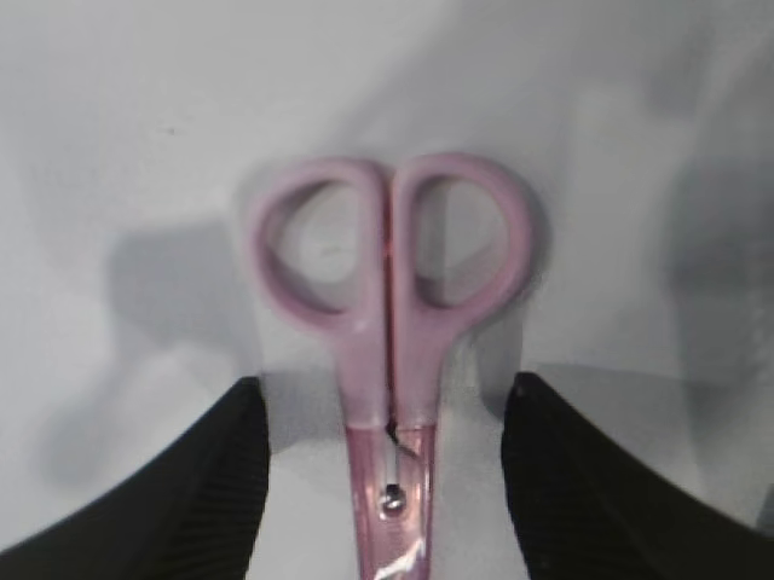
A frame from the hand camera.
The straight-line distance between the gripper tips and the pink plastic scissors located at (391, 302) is 19 mm.
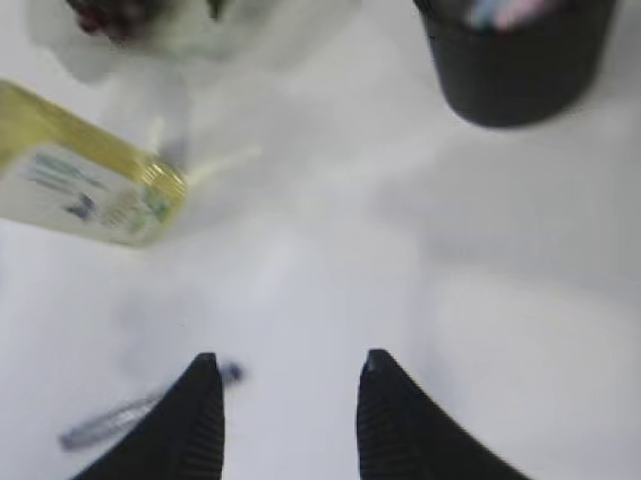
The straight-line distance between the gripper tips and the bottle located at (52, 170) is 200 mm.
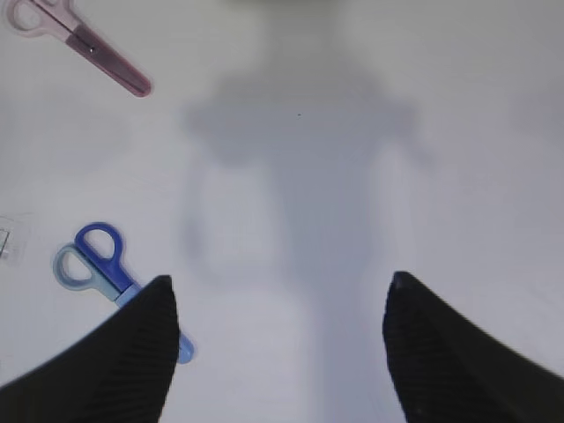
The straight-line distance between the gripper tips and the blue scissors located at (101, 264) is 235 mm.
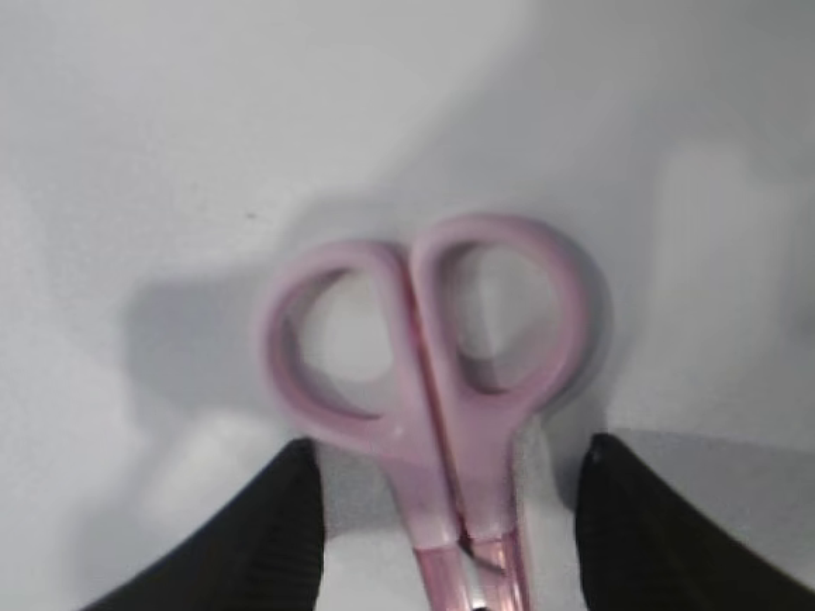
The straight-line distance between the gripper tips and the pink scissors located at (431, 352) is 21 mm.
